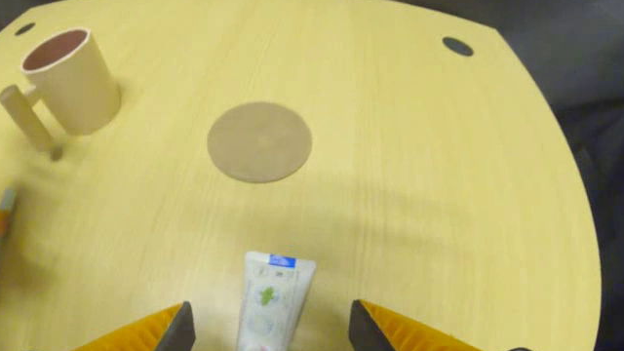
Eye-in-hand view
If the beige cup were shoved to the right across the picture, would it head toward the edge or the middle? The middle.
Would moving the gripper leftward in the image take it from the white toothpaste tube toward the beige cup? Yes.
